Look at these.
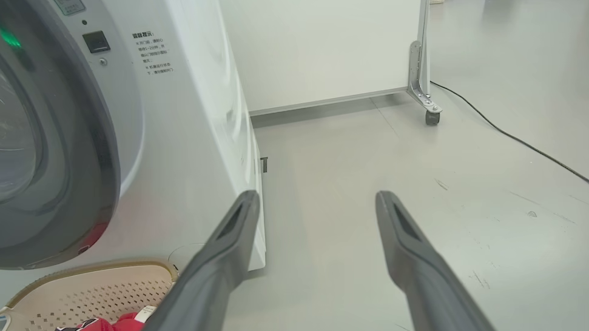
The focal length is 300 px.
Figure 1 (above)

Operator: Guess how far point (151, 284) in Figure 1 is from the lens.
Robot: Depth: 47.2 cm.
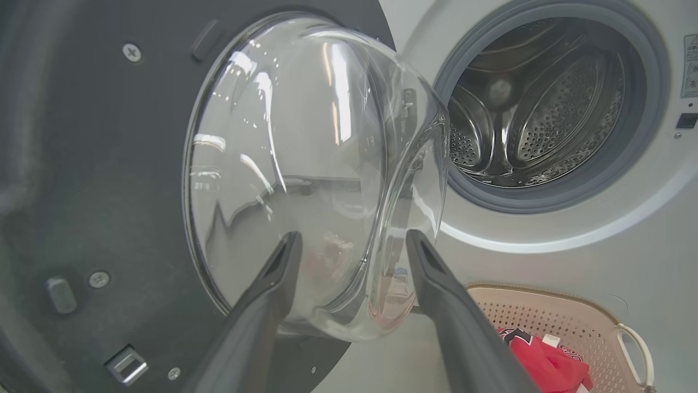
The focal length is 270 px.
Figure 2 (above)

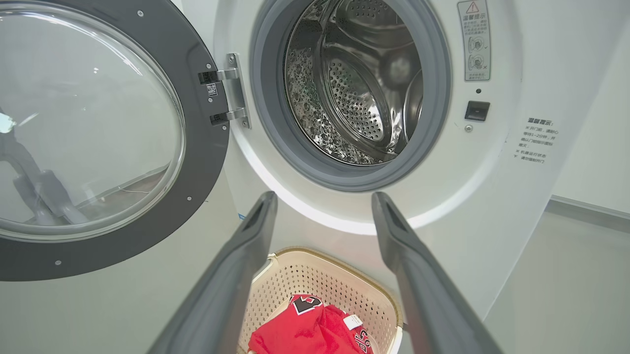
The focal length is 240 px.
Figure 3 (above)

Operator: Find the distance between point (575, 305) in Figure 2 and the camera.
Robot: Depth: 47.8 cm.
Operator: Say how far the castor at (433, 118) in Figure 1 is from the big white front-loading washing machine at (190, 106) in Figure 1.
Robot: Best guess: 77.9 cm.
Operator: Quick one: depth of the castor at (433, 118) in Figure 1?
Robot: About 91.1 cm.
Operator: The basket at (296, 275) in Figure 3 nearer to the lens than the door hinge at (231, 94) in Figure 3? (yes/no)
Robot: no
